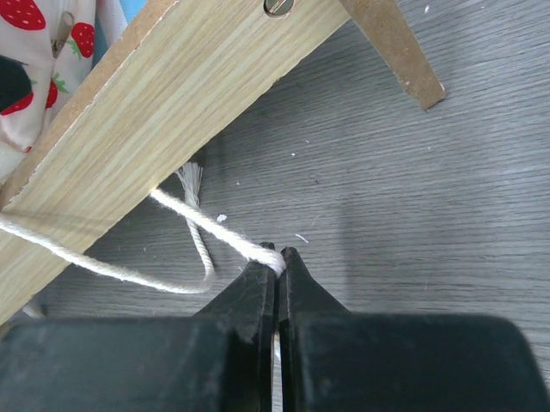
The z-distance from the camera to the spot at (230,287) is 10.0 cm.
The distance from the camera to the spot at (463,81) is 17.3 cm.
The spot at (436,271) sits 17.0 cm from the camera.
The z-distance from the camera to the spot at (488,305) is 15.6 cm.
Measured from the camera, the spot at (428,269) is 17.2 cm away.
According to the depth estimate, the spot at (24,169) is 15.0 cm from the camera.
